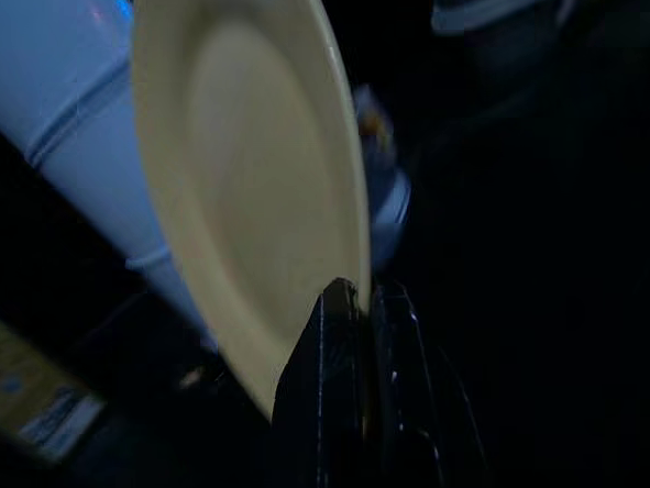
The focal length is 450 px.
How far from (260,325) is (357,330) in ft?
0.40

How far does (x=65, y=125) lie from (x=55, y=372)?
0.855 ft

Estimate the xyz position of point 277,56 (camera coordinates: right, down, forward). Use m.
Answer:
(-0.013, -0.053, 0.126)

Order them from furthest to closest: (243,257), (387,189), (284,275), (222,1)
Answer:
(387,189)
(243,257)
(284,275)
(222,1)

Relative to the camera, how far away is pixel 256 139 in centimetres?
15.0

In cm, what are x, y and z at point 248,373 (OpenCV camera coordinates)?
(-3.3, 5.5, 19.1)

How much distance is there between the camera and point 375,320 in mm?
84

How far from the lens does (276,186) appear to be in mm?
146

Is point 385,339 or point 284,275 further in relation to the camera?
point 284,275

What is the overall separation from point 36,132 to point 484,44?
0.45 metres

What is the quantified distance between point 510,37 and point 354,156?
0.49 meters

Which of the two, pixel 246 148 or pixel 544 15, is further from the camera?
pixel 544 15

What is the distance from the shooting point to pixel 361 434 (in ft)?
0.21

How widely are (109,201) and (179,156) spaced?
0.10 m

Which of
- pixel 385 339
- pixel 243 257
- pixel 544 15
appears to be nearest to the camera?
pixel 385 339

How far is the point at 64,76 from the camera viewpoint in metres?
0.24

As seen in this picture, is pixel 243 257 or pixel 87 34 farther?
pixel 87 34

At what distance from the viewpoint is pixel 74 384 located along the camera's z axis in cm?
41.8

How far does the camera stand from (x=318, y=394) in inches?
2.73

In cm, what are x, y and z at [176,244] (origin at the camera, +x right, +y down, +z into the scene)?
(-7.1, 0.0, 21.2)

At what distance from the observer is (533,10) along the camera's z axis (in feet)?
1.53

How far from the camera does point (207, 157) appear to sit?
19.0cm

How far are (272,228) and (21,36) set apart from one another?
18.9 cm
